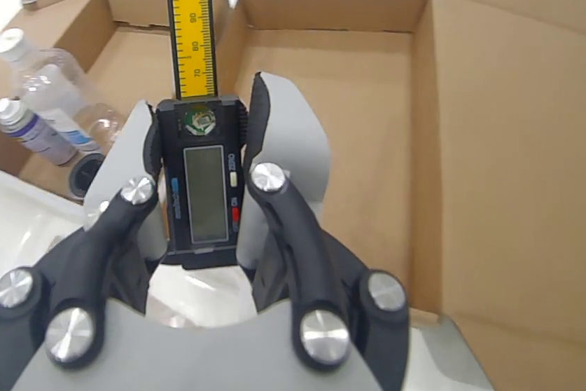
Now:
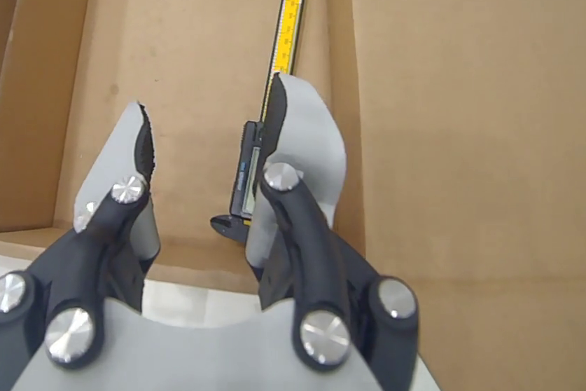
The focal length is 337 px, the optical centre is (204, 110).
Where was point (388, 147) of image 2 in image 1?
[459, 229]
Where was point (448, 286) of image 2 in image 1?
[493, 323]
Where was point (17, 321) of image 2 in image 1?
on the gripper
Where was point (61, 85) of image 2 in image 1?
hidden
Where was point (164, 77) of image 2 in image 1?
hidden
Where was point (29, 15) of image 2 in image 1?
hidden
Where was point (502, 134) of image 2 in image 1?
[532, 236]
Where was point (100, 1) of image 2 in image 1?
[241, 95]
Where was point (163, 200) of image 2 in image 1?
hidden
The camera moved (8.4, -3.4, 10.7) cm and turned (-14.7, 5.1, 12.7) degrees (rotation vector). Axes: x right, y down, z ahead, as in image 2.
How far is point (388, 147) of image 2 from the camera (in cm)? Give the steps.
In image 1: (459, 229)
Lens distortion: too large to triangulate
Estimated depth ≈ 14.4 cm
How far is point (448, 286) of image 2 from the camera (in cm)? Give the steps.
In image 1: (493, 323)
Lens distortion: too large to triangulate
Estimated depth ≈ 12.9 cm
